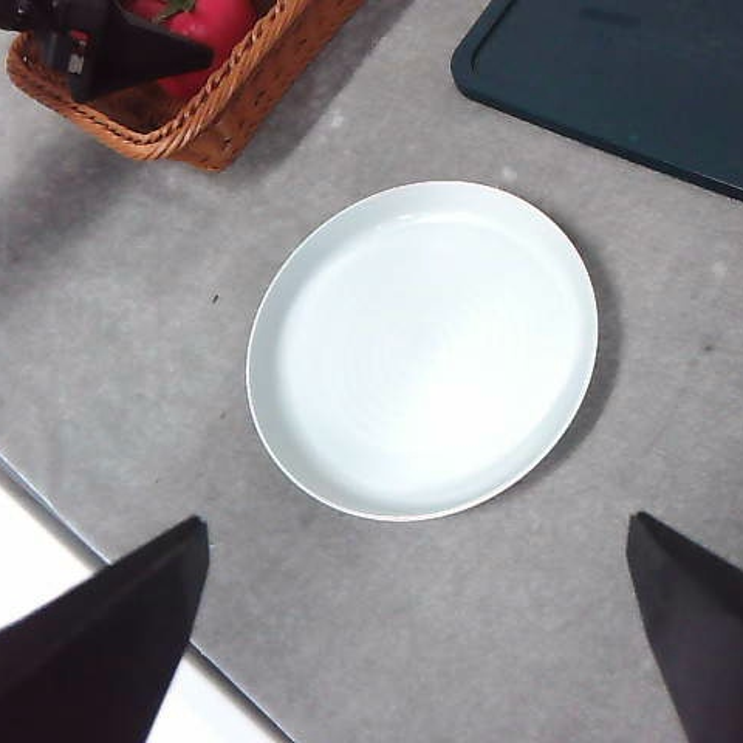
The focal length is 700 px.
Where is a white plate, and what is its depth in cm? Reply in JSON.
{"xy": [424, 336], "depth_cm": 37.0}
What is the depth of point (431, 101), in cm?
43.0
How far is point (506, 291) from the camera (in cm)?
36.4
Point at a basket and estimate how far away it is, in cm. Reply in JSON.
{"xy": [205, 130], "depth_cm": 41.6}
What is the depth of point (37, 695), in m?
0.077
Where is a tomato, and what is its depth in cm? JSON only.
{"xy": [217, 23], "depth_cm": 43.9}
